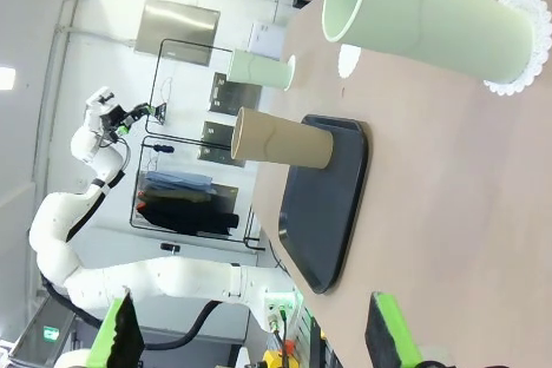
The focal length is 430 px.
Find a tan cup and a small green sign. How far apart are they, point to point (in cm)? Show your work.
Tan cup: at (267, 138), depth ≈ 66.5 cm
Small green sign: at (51, 333), depth ≈ 438.7 cm
Gap across the image ≈ 288.5 cm
Depth gap = 438.7 − 66.5 = 372.2 cm
Straight-line distance = √(gap across the image² + depth gap²) = √(288.5² + 372.2²) = 470.9 cm
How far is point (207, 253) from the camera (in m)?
4.497
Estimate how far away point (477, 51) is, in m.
0.275
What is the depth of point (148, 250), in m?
4.482
